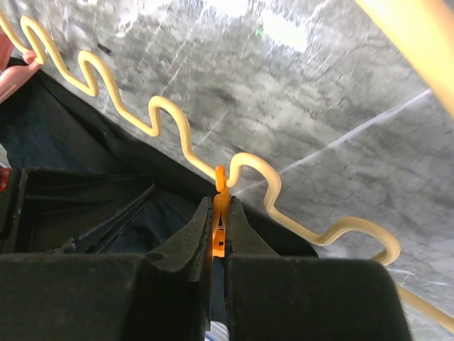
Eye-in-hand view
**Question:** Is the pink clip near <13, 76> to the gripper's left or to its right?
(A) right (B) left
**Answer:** B

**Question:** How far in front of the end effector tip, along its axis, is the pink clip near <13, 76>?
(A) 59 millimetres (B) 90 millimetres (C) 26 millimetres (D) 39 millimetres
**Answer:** B

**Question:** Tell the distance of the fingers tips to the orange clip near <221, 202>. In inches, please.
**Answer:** 0.7 inches

